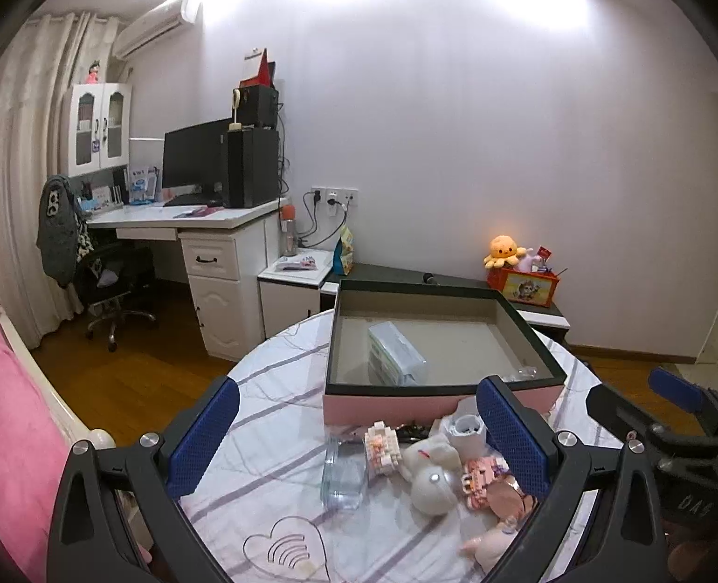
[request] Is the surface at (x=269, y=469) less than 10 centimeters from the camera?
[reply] no
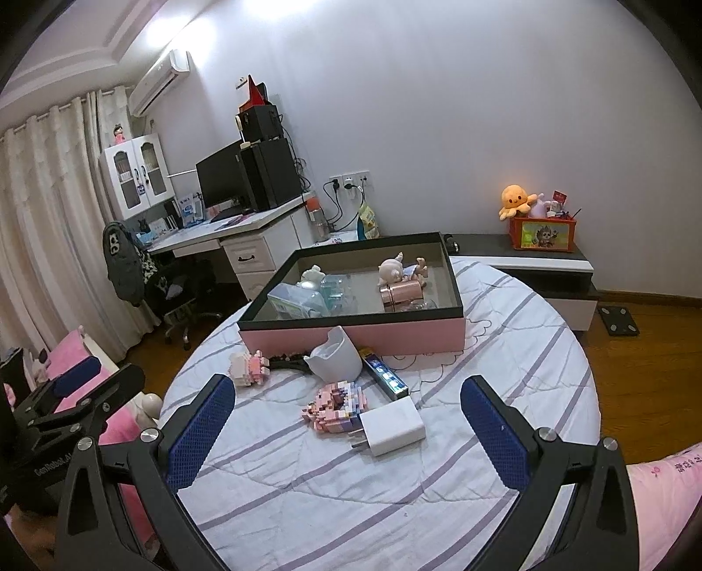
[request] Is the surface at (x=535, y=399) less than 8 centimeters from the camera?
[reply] no
